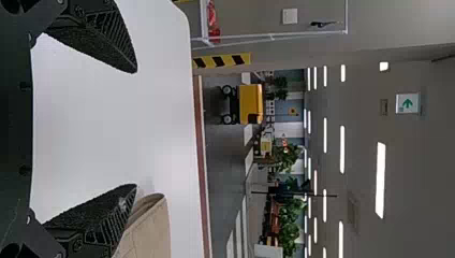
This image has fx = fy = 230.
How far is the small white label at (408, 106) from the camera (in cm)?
278.4
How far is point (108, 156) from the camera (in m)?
0.357
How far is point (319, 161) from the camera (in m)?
7.598
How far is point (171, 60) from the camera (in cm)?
56.8
